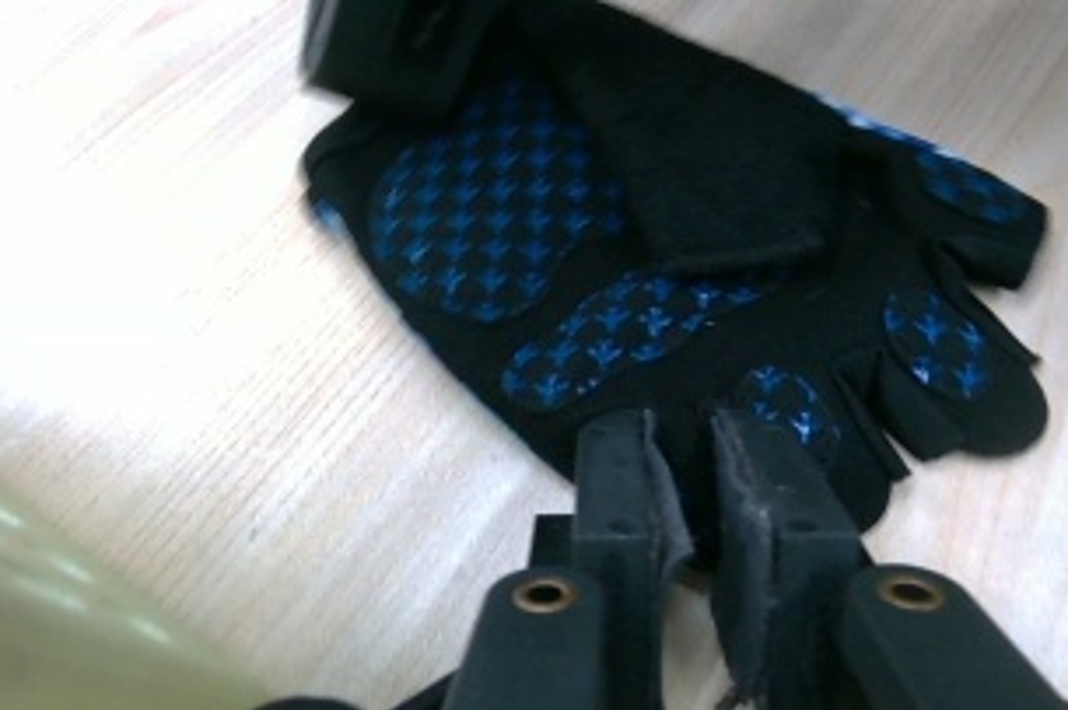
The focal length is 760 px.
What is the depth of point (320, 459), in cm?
12.5
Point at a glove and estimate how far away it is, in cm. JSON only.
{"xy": [660, 239], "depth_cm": 10.6}
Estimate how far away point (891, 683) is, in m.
0.058
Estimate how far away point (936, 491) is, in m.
0.102
